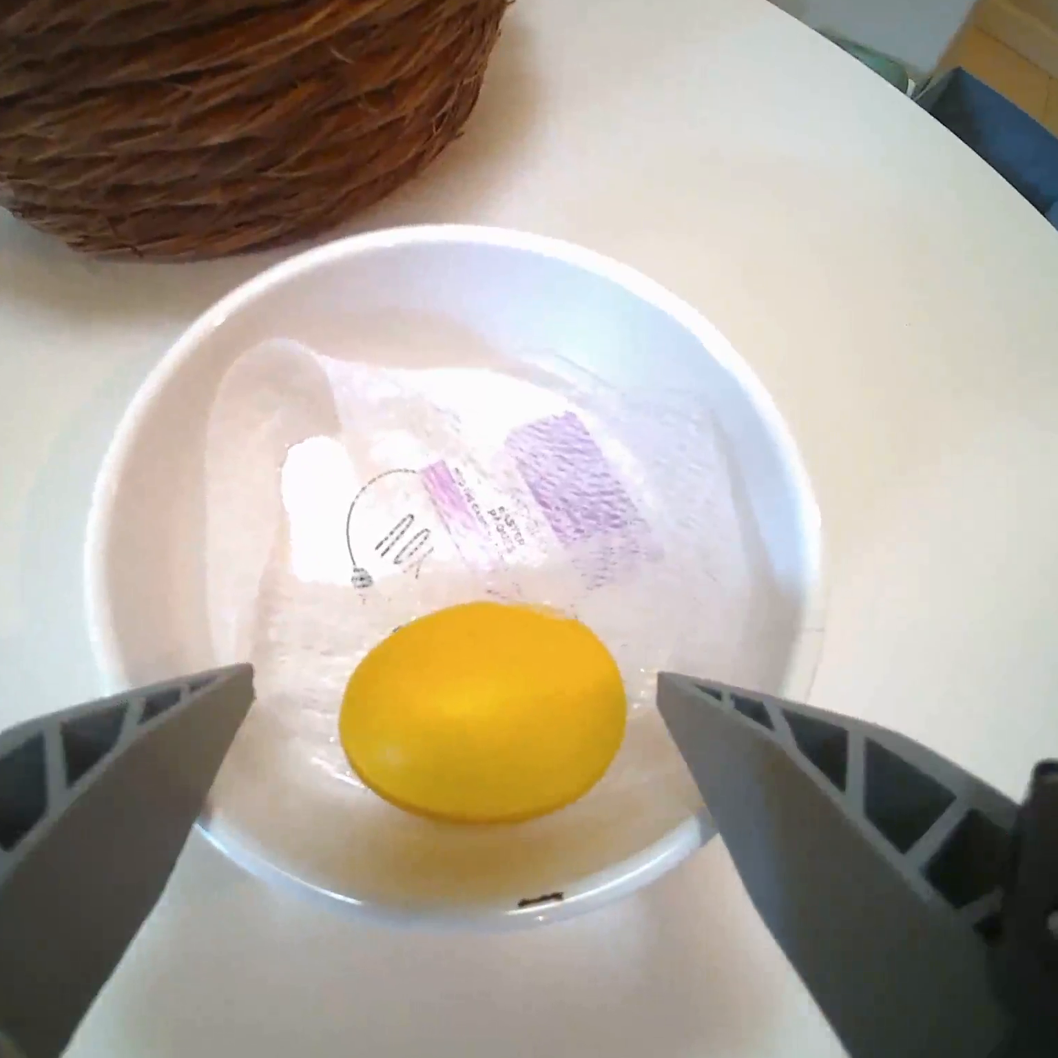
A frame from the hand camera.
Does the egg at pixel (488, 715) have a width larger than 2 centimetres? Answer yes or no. yes
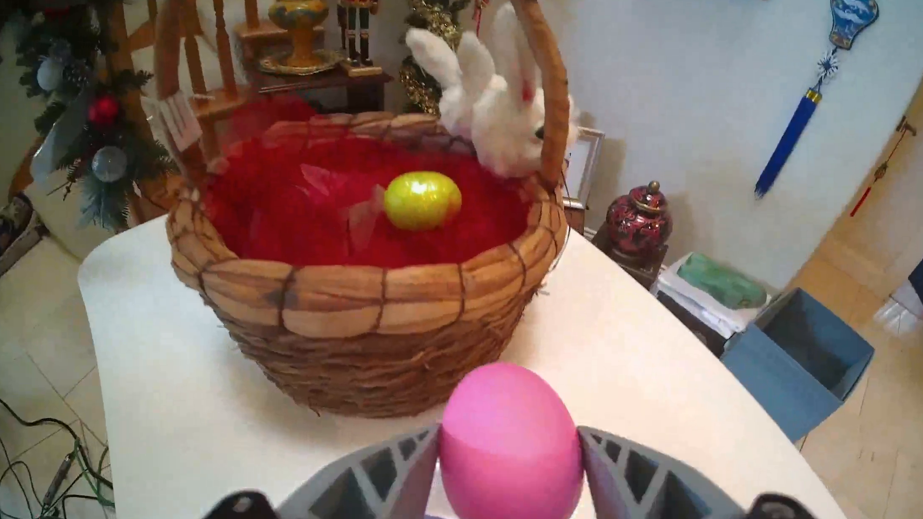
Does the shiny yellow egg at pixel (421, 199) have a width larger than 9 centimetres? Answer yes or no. no
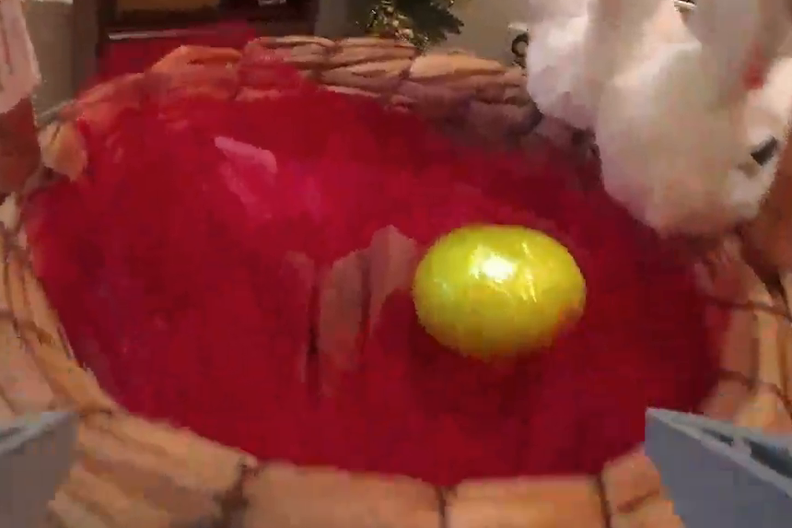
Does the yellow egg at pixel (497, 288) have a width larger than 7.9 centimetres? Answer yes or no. no
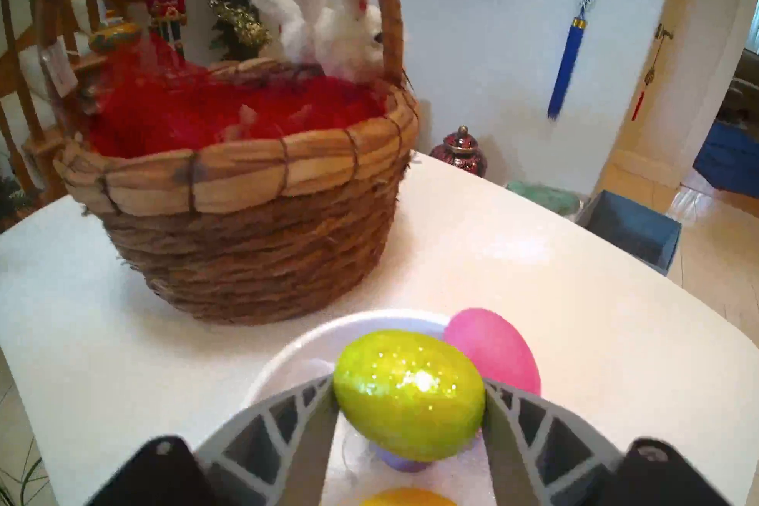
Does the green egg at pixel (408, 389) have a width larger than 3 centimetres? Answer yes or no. yes
